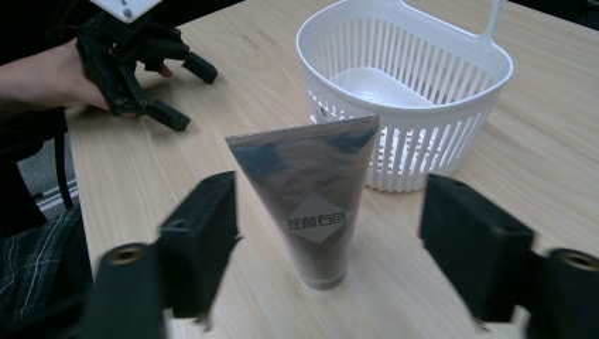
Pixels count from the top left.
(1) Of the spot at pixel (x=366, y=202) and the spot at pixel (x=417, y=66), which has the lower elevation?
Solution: the spot at pixel (x=366, y=202)
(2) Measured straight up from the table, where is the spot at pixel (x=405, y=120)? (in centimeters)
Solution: 9.2 cm
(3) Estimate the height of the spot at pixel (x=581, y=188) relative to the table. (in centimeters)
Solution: 0.0 cm
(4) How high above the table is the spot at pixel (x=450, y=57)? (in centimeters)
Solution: 8.0 cm
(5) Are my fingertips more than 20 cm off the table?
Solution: no
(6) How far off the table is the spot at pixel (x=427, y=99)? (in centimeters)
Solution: 3.2 cm
